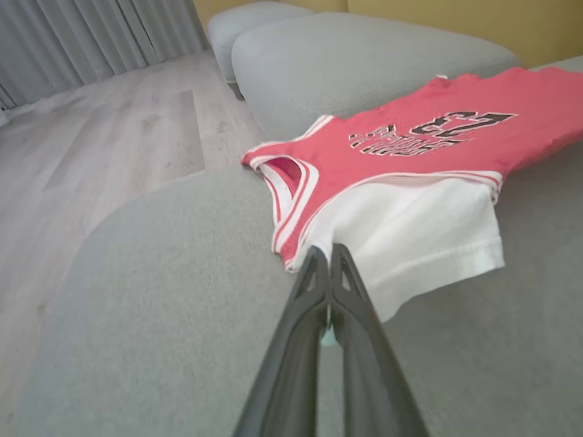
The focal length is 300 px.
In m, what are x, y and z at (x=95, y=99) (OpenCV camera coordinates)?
(-1.526, -0.929, 2.500)

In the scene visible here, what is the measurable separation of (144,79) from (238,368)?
10.069 ft

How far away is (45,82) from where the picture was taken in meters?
3.007

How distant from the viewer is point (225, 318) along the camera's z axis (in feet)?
0.740

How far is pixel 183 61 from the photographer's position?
116.18 inches

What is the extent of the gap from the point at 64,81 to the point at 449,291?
12.755 ft

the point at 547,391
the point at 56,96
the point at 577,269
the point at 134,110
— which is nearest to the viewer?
the point at 547,391

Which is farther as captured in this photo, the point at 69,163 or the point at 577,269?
the point at 69,163

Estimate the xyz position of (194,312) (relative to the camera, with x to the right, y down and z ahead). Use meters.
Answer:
(-0.076, 0.074, 0.238)

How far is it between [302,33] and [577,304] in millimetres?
1105

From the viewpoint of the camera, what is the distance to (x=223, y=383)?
19.1 cm

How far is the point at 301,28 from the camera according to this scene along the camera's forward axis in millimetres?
1089

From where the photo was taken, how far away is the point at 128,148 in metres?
1.558

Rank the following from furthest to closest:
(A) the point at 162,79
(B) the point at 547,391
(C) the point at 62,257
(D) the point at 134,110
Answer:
(A) the point at 162,79, (D) the point at 134,110, (C) the point at 62,257, (B) the point at 547,391

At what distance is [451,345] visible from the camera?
0.168 metres

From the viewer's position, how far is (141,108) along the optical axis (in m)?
2.049

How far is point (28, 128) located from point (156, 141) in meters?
1.436

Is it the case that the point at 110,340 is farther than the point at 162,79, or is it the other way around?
the point at 162,79

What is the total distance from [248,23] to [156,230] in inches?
63.27

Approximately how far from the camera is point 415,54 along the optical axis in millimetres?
647

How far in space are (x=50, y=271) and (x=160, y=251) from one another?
2.901 ft

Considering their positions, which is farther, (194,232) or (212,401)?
(194,232)

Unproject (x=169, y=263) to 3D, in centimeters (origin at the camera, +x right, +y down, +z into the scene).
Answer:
(-11.4, 4.3, 29.1)
